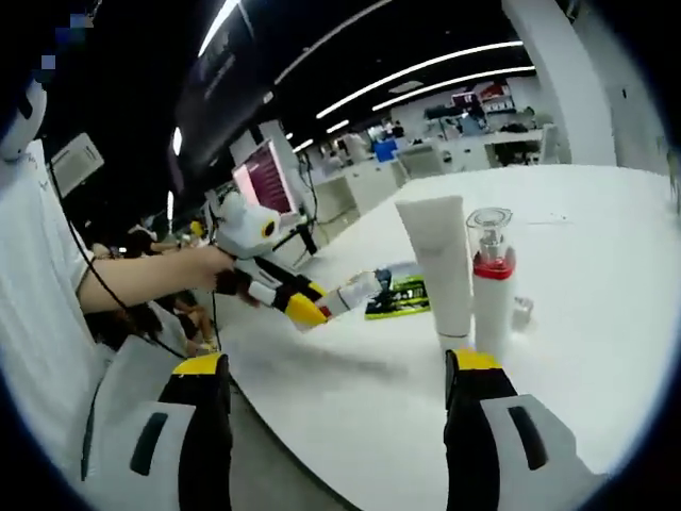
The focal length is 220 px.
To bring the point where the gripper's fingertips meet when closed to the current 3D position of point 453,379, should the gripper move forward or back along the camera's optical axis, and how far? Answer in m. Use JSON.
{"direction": "back", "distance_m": 0.049}

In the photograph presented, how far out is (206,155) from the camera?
0.64 m

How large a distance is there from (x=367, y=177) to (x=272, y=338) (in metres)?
2.68

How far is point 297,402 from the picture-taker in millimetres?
261

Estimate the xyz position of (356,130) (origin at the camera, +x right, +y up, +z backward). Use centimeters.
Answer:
(50.6, 314.5, -498.4)

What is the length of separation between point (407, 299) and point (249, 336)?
343 mm

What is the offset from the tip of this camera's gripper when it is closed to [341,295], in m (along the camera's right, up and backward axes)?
(-0.006, 0.012, -0.123)

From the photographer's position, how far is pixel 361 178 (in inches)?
112.00

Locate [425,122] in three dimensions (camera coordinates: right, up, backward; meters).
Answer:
(2.143, 3.243, -4.475)

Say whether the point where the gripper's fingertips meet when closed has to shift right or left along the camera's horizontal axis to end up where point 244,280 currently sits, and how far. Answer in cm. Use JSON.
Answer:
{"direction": "left", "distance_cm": 13.7}

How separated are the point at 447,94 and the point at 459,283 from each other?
18.810 ft

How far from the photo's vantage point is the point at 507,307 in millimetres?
160

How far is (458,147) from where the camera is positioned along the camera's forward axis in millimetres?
1902

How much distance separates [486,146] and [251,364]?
2.55m

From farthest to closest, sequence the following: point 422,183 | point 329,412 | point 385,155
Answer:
point 385,155
point 422,183
point 329,412

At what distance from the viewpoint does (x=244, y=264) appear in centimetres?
27.2

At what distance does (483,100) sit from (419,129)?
1.84 meters

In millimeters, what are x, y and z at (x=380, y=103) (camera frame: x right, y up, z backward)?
(1104, 3859, -4676)

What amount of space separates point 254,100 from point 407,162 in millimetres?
1849

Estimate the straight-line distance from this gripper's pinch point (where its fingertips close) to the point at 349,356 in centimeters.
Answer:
20.3

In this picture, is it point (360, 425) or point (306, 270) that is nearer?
point (360, 425)

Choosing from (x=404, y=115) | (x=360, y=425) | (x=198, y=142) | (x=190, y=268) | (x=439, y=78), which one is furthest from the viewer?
(x=404, y=115)

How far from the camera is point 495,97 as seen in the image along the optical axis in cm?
302.5

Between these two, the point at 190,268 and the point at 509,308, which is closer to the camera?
the point at 509,308

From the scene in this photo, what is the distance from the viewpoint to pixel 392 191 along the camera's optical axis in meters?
2.61

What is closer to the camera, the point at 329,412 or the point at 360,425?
the point at 360,425

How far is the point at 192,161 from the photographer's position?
2.405 ft
